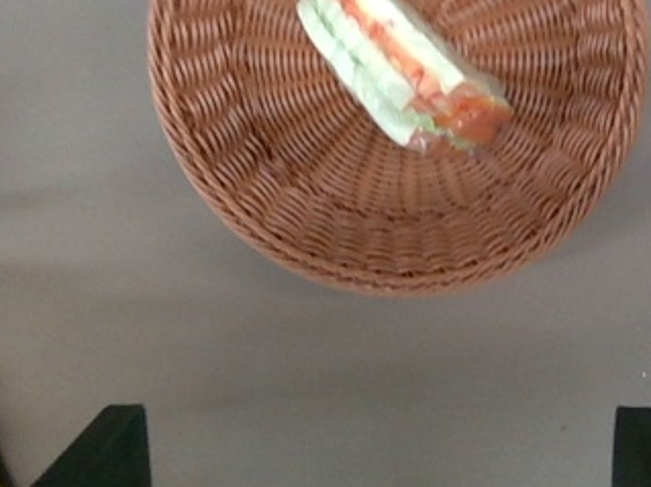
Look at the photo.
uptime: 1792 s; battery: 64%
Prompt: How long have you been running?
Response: 1792 seconds

Prompt: How much more remote from the camera is the spot at (523, 306) than the sandwich @ (398, 51)? Use metres.
Response: approx. 0.153 metres

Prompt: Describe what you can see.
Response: A wrapped sandwich with an orange and green filling lies in a round brown wicker basket on a plain grey surface, with two dark gripper fingers at the bottom edge.

Prompt: In terms of distance to the camera, which is greater: the spot at (413, 125) or the basket @ (227, 168)?
Response: the basket @ (227, 168)

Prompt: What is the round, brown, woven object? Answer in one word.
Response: Basket

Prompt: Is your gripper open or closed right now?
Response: My gripper is open.

